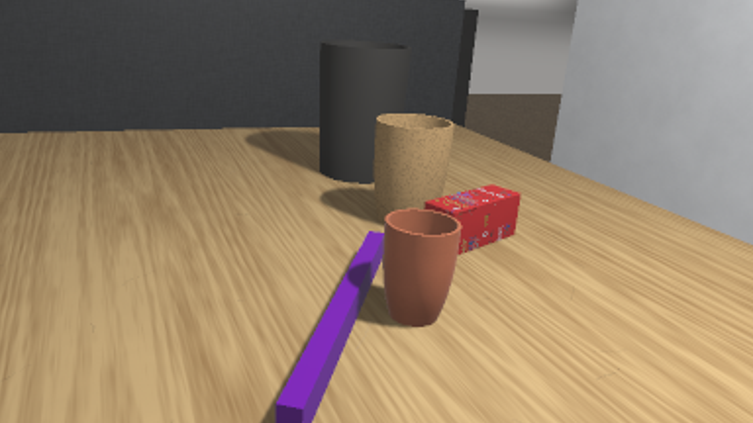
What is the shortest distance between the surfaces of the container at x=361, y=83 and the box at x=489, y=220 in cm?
About 15.2cm
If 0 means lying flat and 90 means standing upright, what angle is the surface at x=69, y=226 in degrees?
About 0 degrees
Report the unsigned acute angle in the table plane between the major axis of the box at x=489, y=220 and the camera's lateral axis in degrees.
About 44 degrees
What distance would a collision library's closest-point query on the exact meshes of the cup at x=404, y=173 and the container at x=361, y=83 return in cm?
About 7.8cm
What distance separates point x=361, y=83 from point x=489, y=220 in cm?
About 21.8cm
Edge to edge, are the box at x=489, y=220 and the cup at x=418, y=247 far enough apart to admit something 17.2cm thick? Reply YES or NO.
NO
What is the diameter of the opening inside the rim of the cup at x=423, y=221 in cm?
About 4.5cm
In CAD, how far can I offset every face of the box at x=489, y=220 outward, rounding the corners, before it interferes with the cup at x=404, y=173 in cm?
About 1.8cm
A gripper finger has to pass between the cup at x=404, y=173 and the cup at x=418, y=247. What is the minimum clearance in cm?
About 12.5cm
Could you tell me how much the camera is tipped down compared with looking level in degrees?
About 20 degrees
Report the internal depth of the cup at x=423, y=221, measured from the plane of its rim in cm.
About 6.1cm
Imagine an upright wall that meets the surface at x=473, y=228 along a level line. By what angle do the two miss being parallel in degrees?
About 0 degrees
